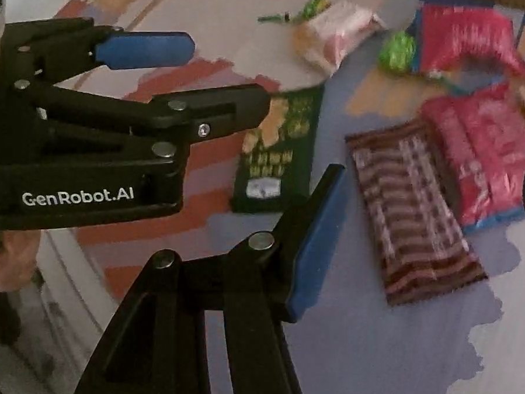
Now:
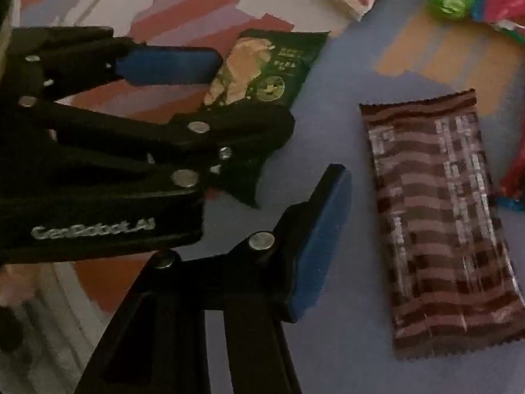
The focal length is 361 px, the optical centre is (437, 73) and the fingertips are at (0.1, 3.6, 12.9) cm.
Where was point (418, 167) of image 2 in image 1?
[390, 173]
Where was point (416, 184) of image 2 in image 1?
[389, 183]
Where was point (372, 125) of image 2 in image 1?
[354, 148]
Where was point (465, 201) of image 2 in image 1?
[424, 192]
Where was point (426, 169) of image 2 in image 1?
[395, 173]
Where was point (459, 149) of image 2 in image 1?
[417, 158]
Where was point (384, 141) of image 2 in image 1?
[364, 158]
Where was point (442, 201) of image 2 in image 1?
[409, 194]
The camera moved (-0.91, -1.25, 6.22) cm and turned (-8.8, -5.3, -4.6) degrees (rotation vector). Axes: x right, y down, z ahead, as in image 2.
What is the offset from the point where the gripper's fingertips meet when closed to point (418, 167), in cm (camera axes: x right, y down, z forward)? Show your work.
In image 1: (390, 173)
Lens distortion: small
Without the rotation = (390, 173) rotated by (8.8, 5.3, 4.6) degrees = (419, 112)
Shift in y = 112 - 167 = -55 px
Pixels from centre = 112 - 73 = 39 px
Depth = (focal length * move down - pixels from centre * move ahead) / shift = (361 * (-1.25) - 39 * 6.22) / (-55) = (-451.25 - 242.58) / (-55) = -693.83 / (-55) = 12.6 cm
Right of the camera = (x - centre x) * depth / focal length = (418 - 437) * 12.6 / 361 = -0.7 cm
Down from the camera = (y - centre y) * depth / focal length = (167 - 73) * 12.6 / 361 = 3.3 cm
From the fingertips = (right, down, depth) - fingertips = (-0.7, 3.3, 12.6) - (0.1, 3.6, 12.9) = (-0.8, -0.3, -0.3) cm
Between the fingers? yes
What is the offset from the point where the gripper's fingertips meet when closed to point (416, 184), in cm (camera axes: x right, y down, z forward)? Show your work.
In image 1: (389, 183)
Lens distortion: small
Without the rotation = (389, 183) rotated by (8.8, 5.3, 4.6) degrees = (418, 121)
Shift in y = 121 - 184 = -63 px
Pixels from centre = 121 - 73 = 48 px
Depth = (focal length * move down - pixels from centre * move ahead) / shift = (361 * (-1.25) - 48 * 6.22) / (-63) = (-451.25 - 298.56) / (-63) = -749.81 / (-63) = 11.9 cm
Right of the camera = (x - centre x) * depth / focal length = (416 - 437) * 11.9 / 361 = -0.7 cm
Down from the camera = (y - centre y) * depth / focal length = (184 - 73) * 11.9 / 361 = 3.7 cm
From the fingertips = (right, down, depth) - fingertips = (-0.7, 3.7, 11.9) - (0.1, 3.6, 12.9) = (-0.8, 0.1, -1.0) cm
Between the fingers? yes
